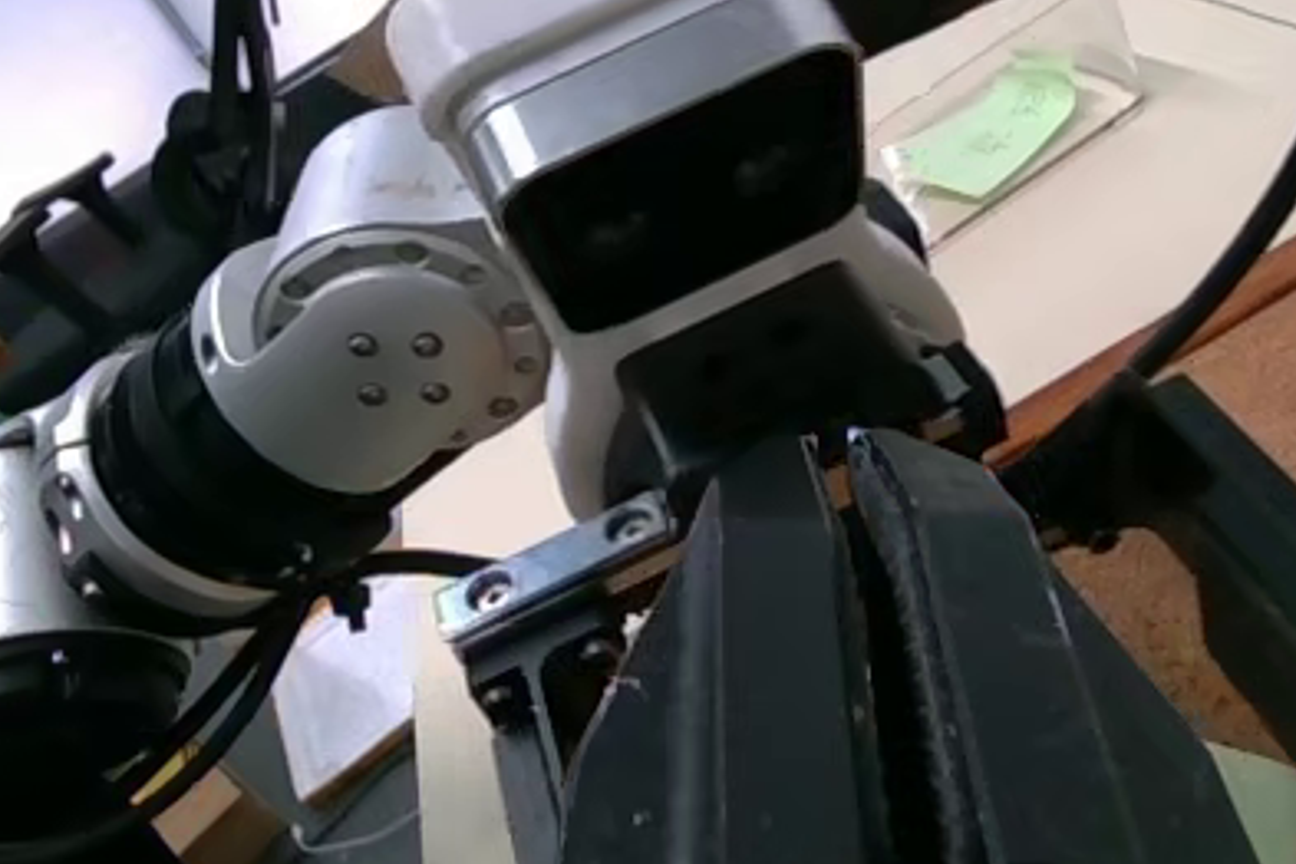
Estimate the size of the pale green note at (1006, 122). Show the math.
Real size ≈ 6.9 cm
Edge pixels: (928, 183), (1071, 72)
Size in the image = √((1071 − 928)² + (183 − 72)²) = 181 px
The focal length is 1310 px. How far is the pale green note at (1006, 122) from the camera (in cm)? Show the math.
Distance = focal length × real size / size in the image = 1310 × 6.9 / 181 = 49.9 cm
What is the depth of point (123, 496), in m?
0.278
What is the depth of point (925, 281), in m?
0.175
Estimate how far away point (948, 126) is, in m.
0.513
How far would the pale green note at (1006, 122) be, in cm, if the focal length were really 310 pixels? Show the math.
Distance = focal length × real size / size in the image = 310 × 6.9 / 181 = 11.8 cm
